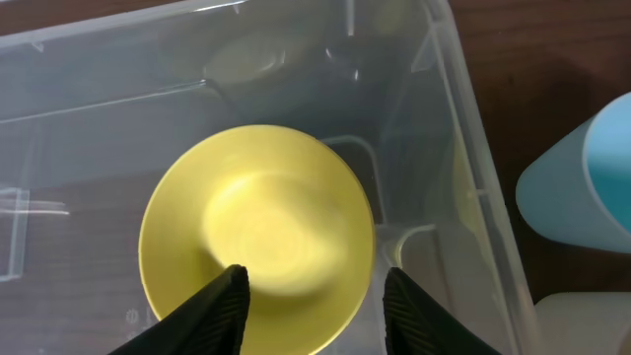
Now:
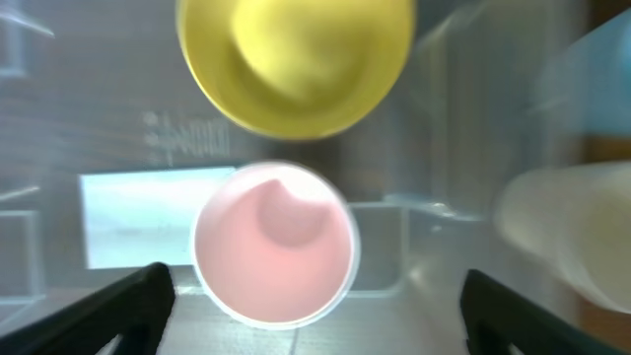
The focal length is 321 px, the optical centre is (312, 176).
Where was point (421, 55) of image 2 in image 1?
[392, 190]
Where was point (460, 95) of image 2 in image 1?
[443, 222]
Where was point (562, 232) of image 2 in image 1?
out of view
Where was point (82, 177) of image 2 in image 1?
out of view
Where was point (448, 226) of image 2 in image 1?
out of view
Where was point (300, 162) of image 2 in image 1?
hidden
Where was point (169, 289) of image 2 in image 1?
on the gripper
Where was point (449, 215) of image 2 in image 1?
out of view
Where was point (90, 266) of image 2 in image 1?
out of view
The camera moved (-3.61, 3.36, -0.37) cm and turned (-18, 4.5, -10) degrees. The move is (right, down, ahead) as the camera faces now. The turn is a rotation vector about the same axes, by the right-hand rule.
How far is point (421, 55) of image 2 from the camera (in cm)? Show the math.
In image 1: (392, 190)
Lens distortion: small
Corrected for the turn = (392, 190) rotated by (18, -4.5, 10) degrees = (373, 100)
Parallax in x = 373 - 421 = -48 px
Pixels from centre = 373 - 312 = 61 px
Depth = (focal length · move right - pixels from centre · move ahead) / parallax = (321 · (-3.61) - 61 · (-0.37)) / (-48) = (-1158.81 - (-22.57)) / (-48) = -1136.24 / (-48) = 23.7 cm
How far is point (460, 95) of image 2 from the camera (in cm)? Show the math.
In image 1: (443, 222)
Lens distortion: small
Corrected for the turn = (443, 222) rotated by (18, -4.5, 10) degrees = (413, 140)
Parallax in x = 413 - 460 = -47 px
Pixels from centre = 413 - 312 = 101 px
Depth = (focal length · move right - pixels from centre · move ahead) / parallax = (321 · (-3.61) - 101 · (-0.37)) / (-47) = (-1158.81 - (-37.37)) / (-47) = -1121.44 / (-47) = 23.9 cm
